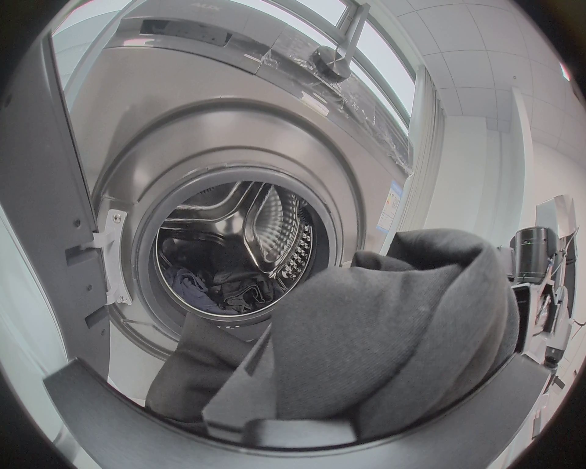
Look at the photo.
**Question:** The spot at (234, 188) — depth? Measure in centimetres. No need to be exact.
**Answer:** About 42 centimetres

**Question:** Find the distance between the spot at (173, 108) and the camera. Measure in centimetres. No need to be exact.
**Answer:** About 11 centimetres

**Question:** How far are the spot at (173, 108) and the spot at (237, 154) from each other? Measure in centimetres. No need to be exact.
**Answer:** About 9 centimetres

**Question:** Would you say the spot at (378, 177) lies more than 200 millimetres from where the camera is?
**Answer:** Yes

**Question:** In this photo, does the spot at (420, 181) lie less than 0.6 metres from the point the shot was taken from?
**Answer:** No

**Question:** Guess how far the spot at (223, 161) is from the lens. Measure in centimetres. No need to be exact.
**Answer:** About 16 centimetres

